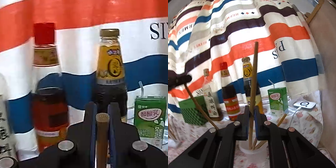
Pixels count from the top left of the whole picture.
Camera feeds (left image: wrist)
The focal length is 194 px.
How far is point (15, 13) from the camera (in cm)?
26.2
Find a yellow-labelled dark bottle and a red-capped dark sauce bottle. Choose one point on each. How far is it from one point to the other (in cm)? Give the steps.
Yellow-labelled dark bottle: pixel (111, 74), depth: about 30.4 cm
Red-capped dark sauce bottle: pixel (48, 93), depth: about 27.8 cm
Offset across the image: about 9.9 cm
Depth offset = 30.4 - 27.8 = 2.6 cm
Straight-line distance = sqrt(offset across the image^2 + depth offset^2) = sqrt(9.9^2 + 2.6^2) = 10.2 cm
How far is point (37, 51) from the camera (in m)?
0.273
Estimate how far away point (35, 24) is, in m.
0.269
